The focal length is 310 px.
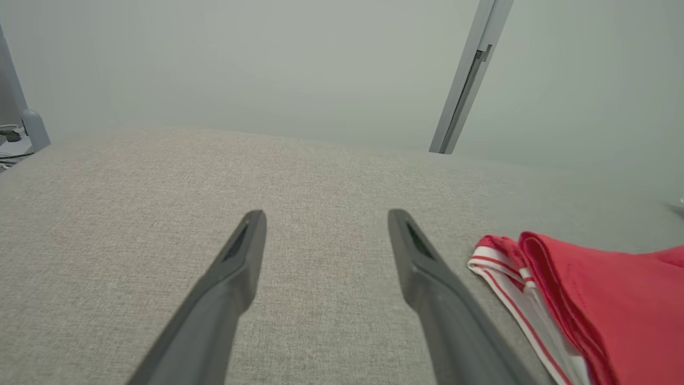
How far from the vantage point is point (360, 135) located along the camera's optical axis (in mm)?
753

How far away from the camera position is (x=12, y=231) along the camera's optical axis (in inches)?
8.63

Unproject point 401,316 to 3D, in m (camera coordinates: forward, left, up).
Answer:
(0.203, -0.039, -0.082)

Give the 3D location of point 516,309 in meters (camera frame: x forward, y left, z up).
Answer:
(0.228, -0.130, -0.087)

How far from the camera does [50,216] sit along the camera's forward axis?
0.238m

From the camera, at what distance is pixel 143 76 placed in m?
0.655

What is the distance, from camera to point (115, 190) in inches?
10.77

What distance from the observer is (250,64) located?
2.150 feet

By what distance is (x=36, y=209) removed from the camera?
24.2 centimetres

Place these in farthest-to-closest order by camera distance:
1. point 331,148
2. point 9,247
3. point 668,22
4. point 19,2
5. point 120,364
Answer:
point 668,22 > point 19,2 > point 331,148 > point 9,247 > point 120,364

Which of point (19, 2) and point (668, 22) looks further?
point (668, 22)

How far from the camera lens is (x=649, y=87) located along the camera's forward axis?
0.710 metres

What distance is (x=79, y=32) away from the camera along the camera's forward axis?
23.59 inches

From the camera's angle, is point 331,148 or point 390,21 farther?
point 390,21

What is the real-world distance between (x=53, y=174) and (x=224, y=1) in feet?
1.540

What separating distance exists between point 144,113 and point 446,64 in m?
0.691

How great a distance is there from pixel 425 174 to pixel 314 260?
20.8 cm

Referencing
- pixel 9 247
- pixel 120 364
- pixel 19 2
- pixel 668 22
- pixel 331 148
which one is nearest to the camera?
pixel 120 364

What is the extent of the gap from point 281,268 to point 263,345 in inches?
2.26

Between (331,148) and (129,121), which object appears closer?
(331,148)

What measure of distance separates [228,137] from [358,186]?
0.209 m

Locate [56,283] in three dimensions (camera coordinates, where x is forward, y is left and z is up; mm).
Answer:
(187, 184, -59)

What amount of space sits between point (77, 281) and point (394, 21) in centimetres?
65.5
